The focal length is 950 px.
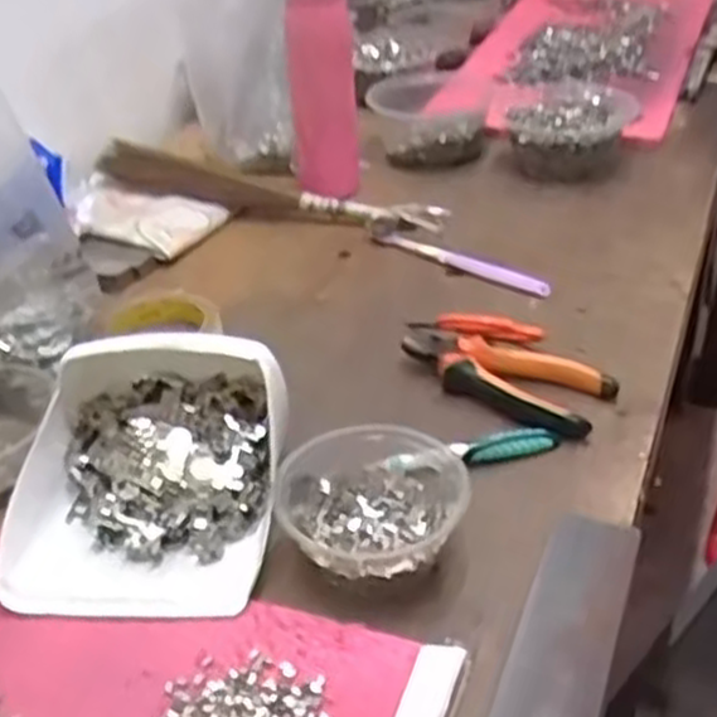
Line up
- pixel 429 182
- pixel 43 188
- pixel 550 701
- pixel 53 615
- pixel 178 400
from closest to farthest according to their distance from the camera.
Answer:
pixel 550 701
pixel 53 615
pixel 178 400
pixel 43 188
pixel 429 182

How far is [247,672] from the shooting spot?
1.544 ft

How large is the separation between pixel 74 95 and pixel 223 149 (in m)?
0.166

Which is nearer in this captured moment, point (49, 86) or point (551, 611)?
point (551, 611)

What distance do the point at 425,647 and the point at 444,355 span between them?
0.253m

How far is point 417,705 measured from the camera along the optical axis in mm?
453

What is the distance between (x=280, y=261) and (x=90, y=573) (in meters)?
0.388

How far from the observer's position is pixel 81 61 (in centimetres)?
98.1

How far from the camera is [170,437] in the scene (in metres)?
0.571

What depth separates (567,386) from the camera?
2.199 feet

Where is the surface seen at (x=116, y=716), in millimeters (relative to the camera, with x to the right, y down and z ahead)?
(-118, 175, 457)

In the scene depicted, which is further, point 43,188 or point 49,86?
point 49,86

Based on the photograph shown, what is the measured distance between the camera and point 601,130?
943mm

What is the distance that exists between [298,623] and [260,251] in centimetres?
43.9

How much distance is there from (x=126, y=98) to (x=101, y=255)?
0.805 feet

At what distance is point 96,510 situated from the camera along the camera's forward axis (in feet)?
1.844

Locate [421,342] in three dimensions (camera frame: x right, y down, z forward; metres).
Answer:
(0.046, -0.012, 0.695)

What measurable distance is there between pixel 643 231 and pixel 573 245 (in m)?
0.072

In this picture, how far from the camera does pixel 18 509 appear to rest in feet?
1.813

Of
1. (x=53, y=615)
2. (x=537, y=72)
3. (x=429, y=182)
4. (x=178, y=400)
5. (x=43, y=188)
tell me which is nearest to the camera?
(x=53, y=615)

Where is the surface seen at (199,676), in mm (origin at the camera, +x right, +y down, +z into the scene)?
(-80, 160, 473)

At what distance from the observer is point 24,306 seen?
0.686 metres

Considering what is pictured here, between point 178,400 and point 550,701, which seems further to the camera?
point 178,400
